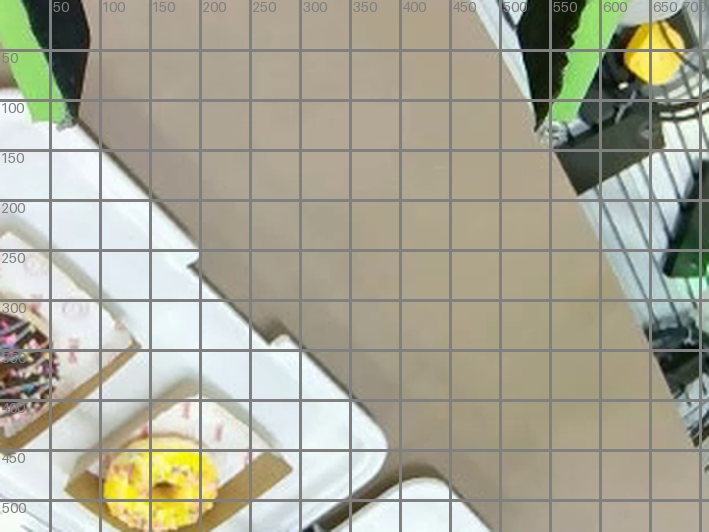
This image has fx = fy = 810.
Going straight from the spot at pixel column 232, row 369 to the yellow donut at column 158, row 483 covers one hundred nineteen millimetres.
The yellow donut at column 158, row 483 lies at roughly six hundred thirty-one millimetres from the camera.
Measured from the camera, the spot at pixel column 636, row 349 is seven hundred seventy-five millimetres away.
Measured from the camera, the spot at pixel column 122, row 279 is five hundred forty-seven millimetres away.
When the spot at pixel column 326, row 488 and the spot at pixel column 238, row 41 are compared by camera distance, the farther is the spot at pixel column 326, row 488.
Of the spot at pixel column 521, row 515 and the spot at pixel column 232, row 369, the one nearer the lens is the spot at pixel column 232, row 369.
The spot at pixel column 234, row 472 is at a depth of six hundred sixty-two millimetres.
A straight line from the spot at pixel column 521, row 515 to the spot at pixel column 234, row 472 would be three hundred fifty-one millimetres long.
